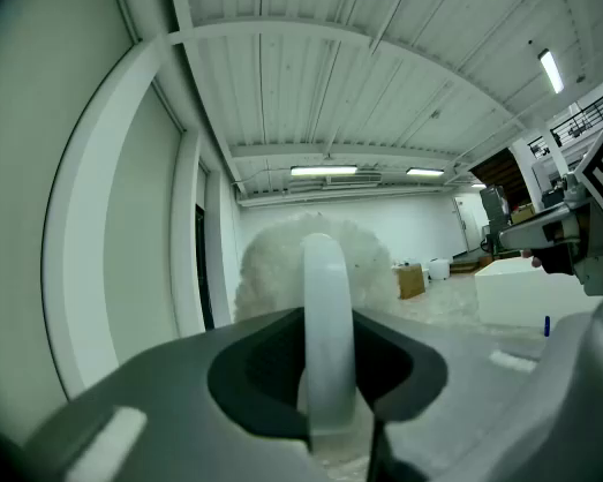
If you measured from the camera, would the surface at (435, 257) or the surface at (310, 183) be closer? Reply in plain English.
The surface at (310, 183).
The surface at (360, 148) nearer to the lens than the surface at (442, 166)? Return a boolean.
true
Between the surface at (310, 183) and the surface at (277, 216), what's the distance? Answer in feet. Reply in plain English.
Somewhere around 3.2 feet.
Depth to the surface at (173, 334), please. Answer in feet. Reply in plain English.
3.6 feet from the camera.
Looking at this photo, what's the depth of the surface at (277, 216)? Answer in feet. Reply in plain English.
It's 12.0 feet away.
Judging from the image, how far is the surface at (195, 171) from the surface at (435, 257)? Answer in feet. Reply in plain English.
Roughly 17.7 feet in a straight line.
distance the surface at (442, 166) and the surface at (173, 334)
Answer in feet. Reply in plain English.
approx 17.2 feet
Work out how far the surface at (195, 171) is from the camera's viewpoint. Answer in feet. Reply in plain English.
4.8 feet, roughly.
